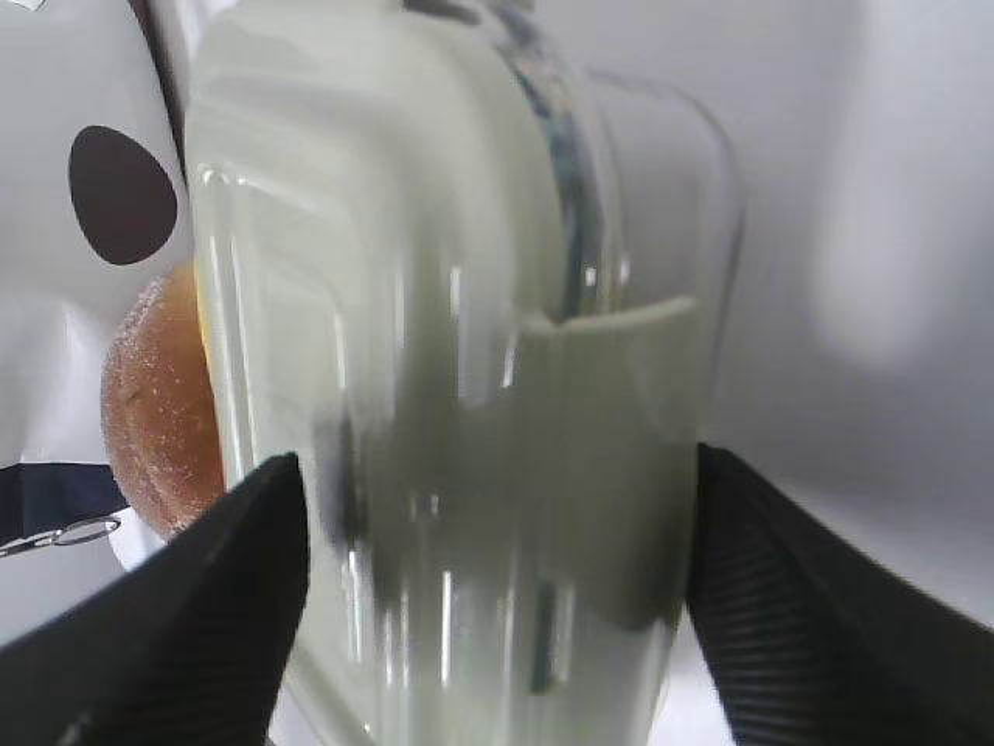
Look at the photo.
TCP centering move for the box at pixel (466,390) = 3 millimeters left and 30 millimeters up.
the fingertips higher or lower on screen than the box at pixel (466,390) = Lower.
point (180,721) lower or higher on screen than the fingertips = Lower.
